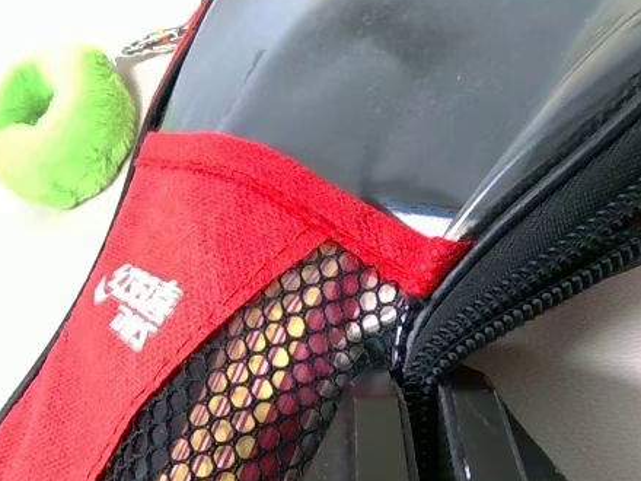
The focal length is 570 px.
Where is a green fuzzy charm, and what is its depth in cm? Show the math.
Pixel: (60, 118)
Endpoints: (4, 183), (115, 71)
Size in pixels = sqrt((115 - 4)^2 + (183 - 71)^2) = 158 px
Physical size ≈ 5.6 cm
Depth = focal length * physical size / size in pixels = 570 * 5.6 / 158 = 20.2 cm
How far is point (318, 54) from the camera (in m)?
0.116
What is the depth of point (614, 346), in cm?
9.6
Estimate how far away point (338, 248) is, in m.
0.097
